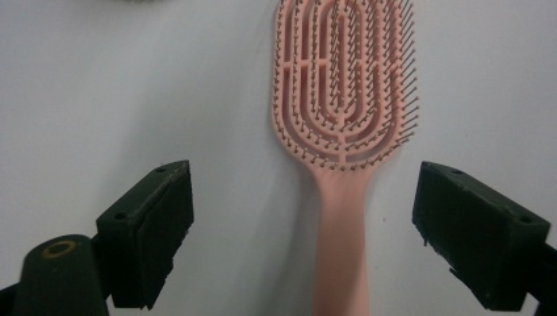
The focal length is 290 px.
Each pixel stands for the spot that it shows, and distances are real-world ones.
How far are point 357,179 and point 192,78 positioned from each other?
11.2 centimetres

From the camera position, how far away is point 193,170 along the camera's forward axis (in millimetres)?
162

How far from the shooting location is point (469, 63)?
0.16m

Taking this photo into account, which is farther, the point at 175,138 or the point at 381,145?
the point at 175,138

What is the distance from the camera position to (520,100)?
0.500 ft

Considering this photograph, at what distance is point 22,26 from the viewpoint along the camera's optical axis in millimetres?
184

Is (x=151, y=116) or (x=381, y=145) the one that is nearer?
(x=381, y=145)

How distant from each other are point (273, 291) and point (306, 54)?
12.8 cm

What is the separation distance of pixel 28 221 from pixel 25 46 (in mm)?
111

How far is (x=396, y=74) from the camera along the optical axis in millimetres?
148

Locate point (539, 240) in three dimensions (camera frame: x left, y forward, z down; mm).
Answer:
(-57, 61, 18)

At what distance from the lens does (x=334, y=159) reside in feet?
0.46

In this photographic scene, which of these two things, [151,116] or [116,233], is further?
[151,116]

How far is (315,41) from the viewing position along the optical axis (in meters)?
0.15

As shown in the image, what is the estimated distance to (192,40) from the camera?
0.572ft

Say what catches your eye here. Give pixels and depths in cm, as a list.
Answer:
- brush handle [342, 242]: 12.8 cm

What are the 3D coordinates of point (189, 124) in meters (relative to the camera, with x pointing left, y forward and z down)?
(0.051, 0.166, -0.019)

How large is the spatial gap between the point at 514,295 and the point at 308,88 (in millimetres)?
114
